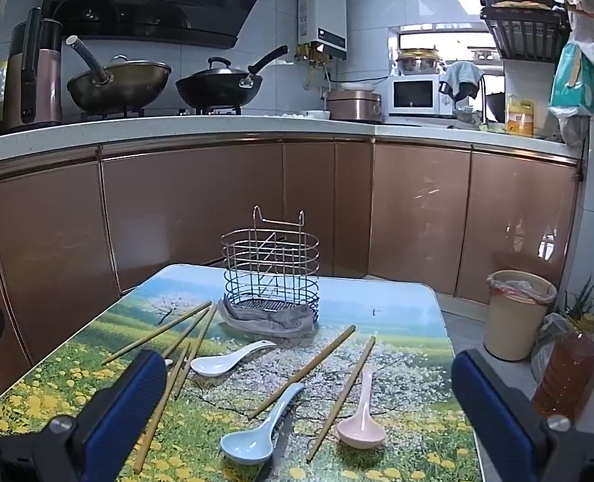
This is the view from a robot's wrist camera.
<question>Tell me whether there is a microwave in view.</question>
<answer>Yes, there is.</answer>
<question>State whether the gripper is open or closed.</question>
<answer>It is open.</answer>
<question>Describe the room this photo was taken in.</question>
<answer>It is a kitchen with glossy brown cabinets along a curved counter.</answer>
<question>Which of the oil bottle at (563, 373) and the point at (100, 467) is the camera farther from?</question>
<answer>The oil bottle at (563, 373)</answer>
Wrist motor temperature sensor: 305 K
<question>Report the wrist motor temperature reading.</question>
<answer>The wrist motor temperature reads 305 K.</answer>
